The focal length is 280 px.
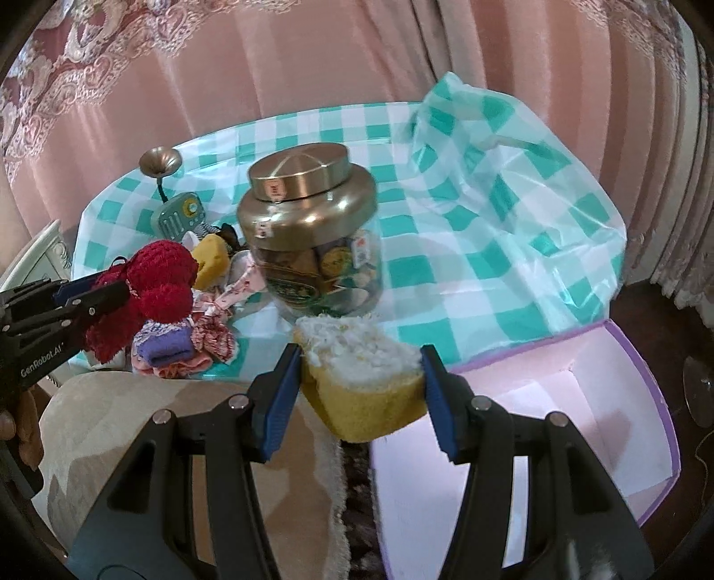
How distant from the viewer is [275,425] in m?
0.072

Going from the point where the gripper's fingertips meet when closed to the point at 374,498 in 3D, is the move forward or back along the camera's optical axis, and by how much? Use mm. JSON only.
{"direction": "forward", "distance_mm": 22}

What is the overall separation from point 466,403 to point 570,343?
10.73 inches

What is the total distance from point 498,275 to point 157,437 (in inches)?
14.22

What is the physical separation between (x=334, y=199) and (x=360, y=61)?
1.794ft

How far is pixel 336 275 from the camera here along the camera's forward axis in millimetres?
244

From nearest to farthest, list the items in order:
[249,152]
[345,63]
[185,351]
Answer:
1. [185,351]
2. [345,63]
3. [249,152]

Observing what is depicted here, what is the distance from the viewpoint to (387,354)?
0.104 m

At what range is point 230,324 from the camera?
307mm

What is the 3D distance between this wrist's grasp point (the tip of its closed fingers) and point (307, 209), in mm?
124

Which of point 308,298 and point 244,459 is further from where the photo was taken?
point 308,298

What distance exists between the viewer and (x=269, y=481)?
0.558ft

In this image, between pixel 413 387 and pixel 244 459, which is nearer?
pixel 244 459

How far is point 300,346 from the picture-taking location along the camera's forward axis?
0.374ft

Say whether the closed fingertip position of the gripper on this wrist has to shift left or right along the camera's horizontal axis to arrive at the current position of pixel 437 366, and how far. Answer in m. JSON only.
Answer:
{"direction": "right", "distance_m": 0.027}

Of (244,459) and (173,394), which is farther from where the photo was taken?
(173,394)

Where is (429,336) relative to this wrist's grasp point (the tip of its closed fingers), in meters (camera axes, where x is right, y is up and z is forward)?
(0.069, -0.024, 0.140)

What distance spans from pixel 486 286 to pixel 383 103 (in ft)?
1.749

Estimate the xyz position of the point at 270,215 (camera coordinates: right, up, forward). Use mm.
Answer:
(-71, 49, 204)

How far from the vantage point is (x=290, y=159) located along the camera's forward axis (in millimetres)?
220

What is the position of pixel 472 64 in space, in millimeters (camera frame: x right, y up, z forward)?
(192, 367, 339)

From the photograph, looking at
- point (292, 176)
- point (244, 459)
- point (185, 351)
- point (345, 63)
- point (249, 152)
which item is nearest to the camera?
point (244, 459)

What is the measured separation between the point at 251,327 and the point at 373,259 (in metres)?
0.164

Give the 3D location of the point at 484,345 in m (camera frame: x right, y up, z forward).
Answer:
(0.124, -0.068, 0.250)

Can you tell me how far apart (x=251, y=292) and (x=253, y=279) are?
17 mm

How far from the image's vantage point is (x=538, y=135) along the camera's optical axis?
0.903ft

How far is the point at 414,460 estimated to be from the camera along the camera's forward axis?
0.625 feet
